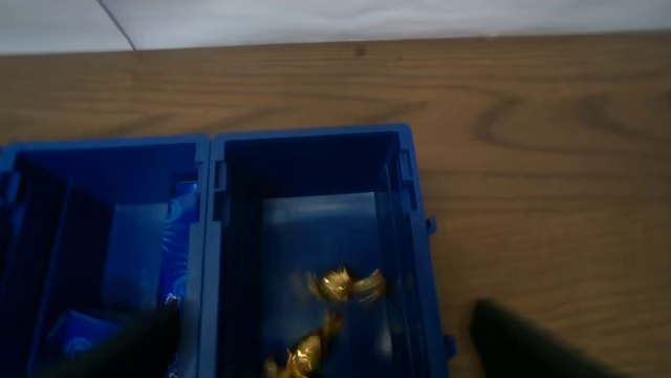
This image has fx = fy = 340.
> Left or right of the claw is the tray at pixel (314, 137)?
Left
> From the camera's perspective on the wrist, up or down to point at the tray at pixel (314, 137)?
Up
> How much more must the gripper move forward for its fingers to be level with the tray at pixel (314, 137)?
3.6 inches
